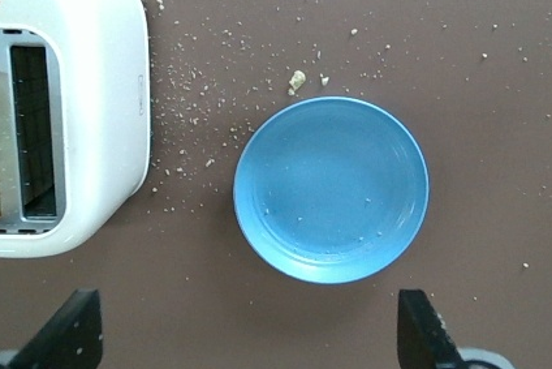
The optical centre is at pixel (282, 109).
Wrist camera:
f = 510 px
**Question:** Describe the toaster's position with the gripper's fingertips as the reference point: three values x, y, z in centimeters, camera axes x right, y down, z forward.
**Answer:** (-14.4, -11.9, 18.1)

